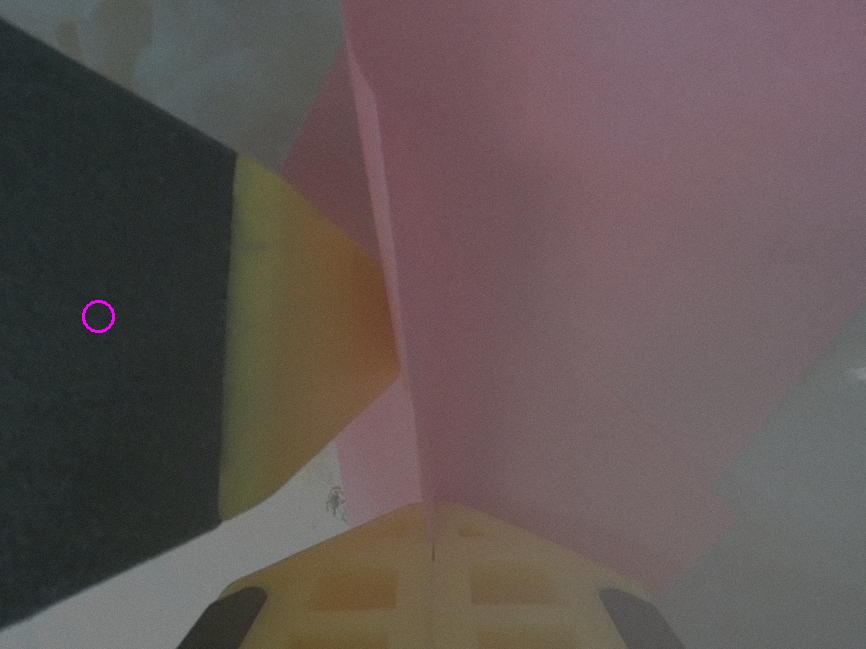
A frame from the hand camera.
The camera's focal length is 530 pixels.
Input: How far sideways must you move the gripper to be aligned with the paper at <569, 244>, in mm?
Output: Right: 21 millimeters.
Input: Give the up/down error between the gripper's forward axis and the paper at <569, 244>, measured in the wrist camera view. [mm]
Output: Up: 48 millimeters.
